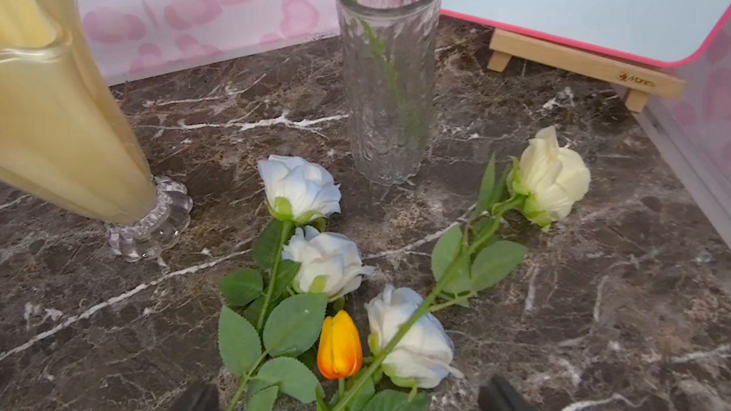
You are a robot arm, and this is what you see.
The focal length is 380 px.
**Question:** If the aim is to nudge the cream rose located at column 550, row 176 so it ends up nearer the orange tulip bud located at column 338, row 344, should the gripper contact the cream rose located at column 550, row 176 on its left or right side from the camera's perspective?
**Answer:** Right.

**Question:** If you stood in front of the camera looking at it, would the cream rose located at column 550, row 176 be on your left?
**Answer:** Yes.

